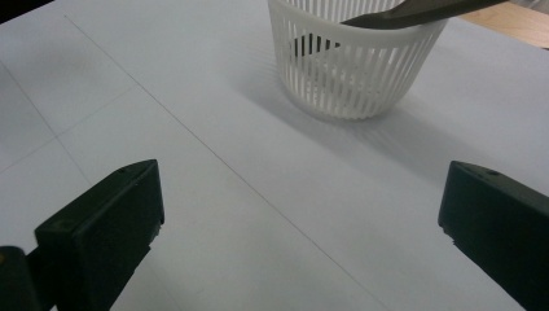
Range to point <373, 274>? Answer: 7 inches.
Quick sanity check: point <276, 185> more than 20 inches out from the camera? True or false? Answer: False.
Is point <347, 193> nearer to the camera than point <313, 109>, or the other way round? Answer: Point <347, 193>.
